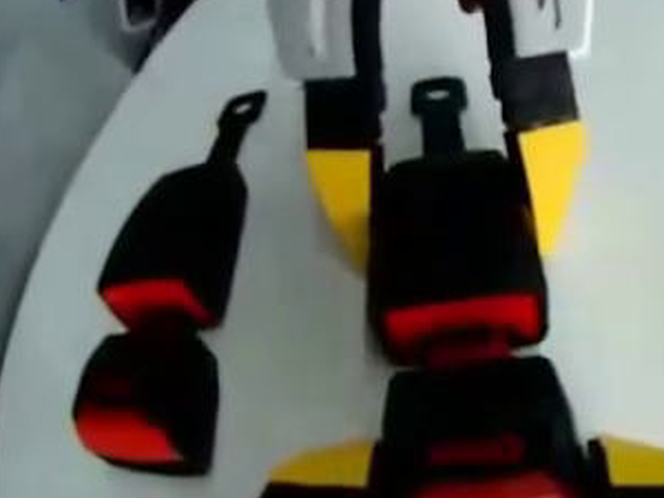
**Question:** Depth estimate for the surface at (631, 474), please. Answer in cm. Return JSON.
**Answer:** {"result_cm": 7.4}

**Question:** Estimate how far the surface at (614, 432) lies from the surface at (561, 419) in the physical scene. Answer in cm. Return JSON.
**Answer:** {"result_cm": 3.0}

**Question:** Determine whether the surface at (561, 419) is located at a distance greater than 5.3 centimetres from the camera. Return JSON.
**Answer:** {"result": true}

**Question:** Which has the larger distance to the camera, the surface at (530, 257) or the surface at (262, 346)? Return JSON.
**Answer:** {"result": "surface at (262, 346)"}

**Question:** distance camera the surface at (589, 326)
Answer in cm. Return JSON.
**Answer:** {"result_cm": 13.4}

